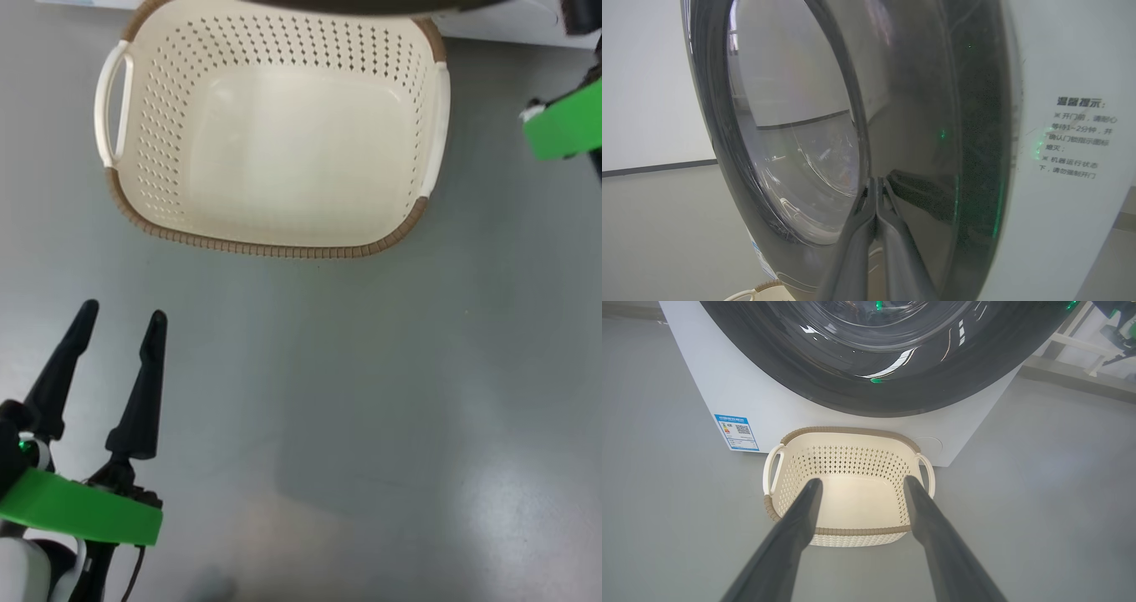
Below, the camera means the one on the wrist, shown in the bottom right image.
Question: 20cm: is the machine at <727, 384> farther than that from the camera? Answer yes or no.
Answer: yes

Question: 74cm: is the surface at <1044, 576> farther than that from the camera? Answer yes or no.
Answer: no

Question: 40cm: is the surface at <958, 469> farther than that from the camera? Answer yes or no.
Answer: yes

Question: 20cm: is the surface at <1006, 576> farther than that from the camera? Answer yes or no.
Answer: yes

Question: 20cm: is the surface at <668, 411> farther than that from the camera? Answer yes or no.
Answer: yes

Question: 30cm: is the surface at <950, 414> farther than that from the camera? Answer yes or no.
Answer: yes

